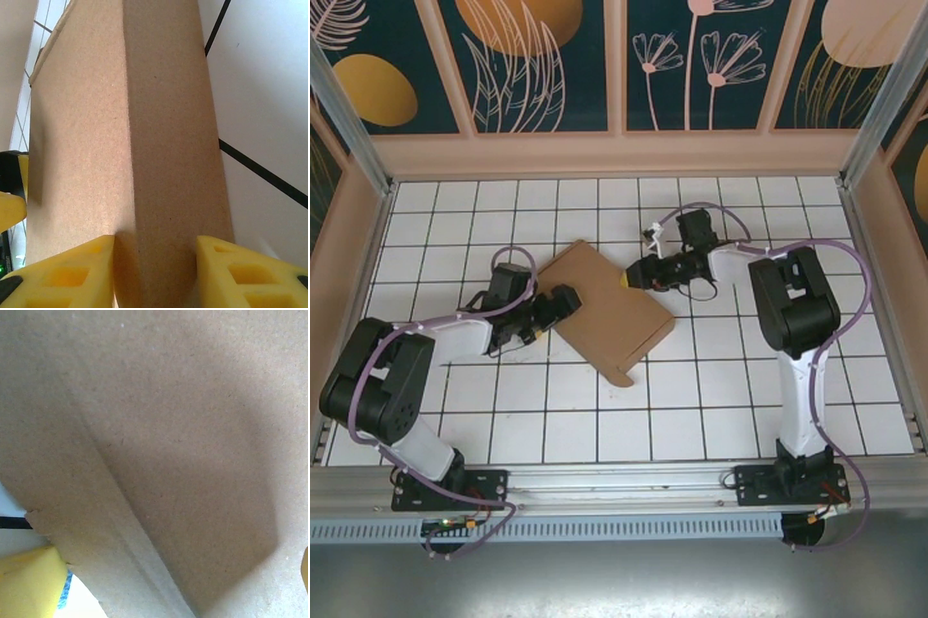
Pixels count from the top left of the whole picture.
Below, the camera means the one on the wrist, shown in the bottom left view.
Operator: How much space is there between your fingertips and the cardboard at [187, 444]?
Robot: 4.8 cm
